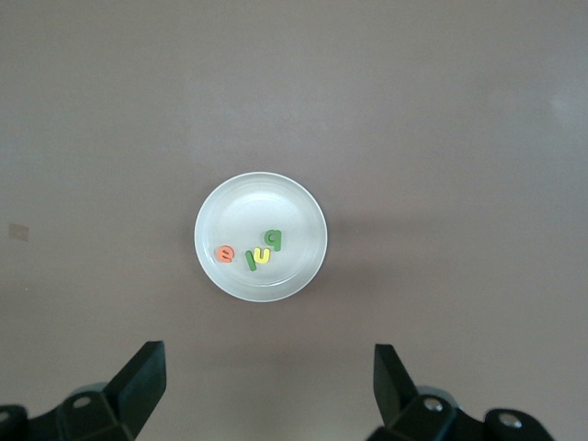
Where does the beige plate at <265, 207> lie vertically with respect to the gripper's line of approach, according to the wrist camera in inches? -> It's 1.5 in up.
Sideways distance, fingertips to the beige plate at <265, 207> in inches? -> About 1.3 in left, I think.
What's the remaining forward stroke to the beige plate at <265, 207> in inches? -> Roughly 15.2 in ahead of the tips.
